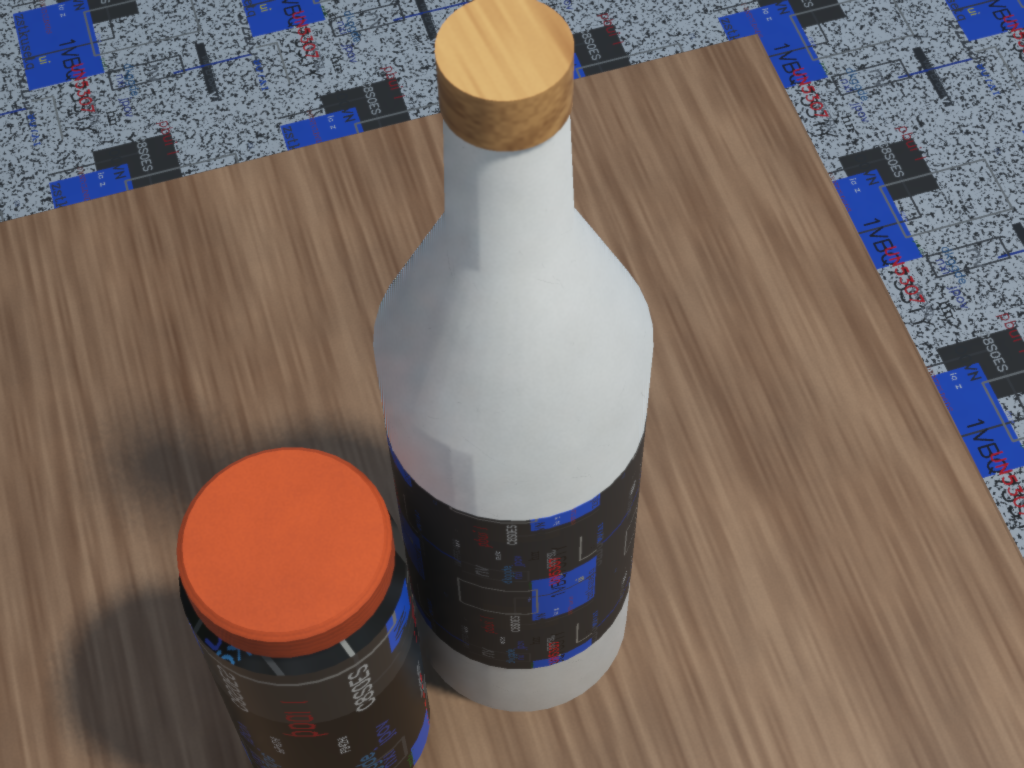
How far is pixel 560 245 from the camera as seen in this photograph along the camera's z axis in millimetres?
421

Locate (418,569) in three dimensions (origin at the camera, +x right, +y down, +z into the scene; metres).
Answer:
(-0.030, 0.059, 0.552)

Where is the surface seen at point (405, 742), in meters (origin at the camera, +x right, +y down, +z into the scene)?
(-0.035, 0.117, 0.573)

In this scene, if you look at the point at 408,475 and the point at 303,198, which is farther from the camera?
the point at 303,198

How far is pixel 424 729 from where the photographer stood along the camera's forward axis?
1.946 ft

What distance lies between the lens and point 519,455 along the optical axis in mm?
454

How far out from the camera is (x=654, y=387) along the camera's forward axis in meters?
0.681

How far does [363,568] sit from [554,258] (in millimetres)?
112

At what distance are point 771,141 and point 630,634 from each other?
0.769 feet

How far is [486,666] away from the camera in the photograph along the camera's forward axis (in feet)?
1.910

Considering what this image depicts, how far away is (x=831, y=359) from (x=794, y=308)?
27mm

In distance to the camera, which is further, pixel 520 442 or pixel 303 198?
pixel 303 198

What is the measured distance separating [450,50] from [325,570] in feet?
0.544

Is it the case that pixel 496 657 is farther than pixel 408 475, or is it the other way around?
pixel 496 657

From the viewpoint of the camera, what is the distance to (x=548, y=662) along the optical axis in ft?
1.894

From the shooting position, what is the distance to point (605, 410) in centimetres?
45.6

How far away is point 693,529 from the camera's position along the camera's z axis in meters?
0.649
